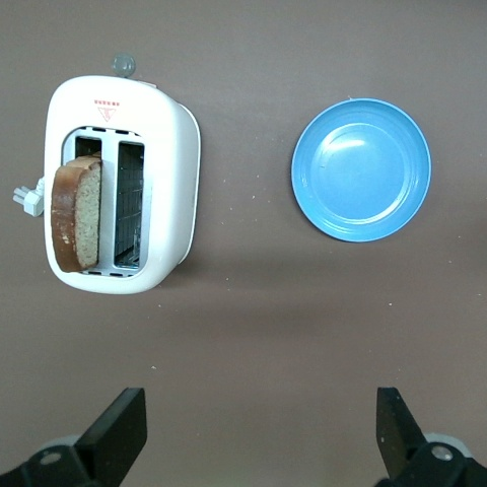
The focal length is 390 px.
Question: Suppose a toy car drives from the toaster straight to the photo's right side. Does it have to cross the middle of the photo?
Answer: yes

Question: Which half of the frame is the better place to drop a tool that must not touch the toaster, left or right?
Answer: right

